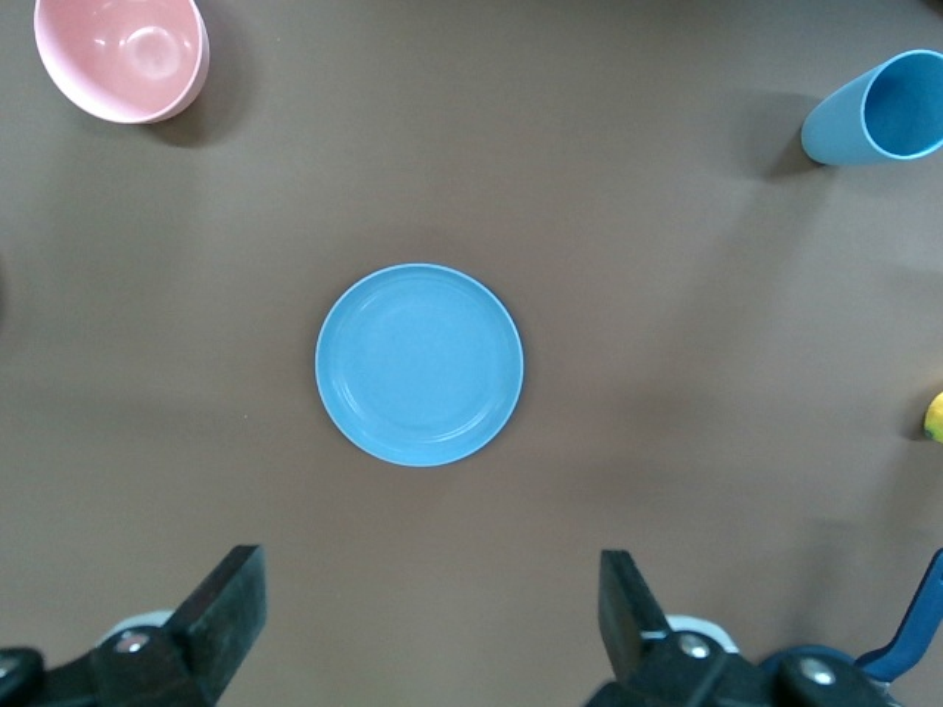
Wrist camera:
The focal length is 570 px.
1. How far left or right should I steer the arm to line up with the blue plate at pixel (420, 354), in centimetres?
Left by 3.9 centimetres.
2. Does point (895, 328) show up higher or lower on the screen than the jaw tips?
Higher.
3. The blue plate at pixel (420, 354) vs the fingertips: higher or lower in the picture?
Higher.
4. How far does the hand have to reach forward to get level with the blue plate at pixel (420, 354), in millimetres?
407 millimetres.
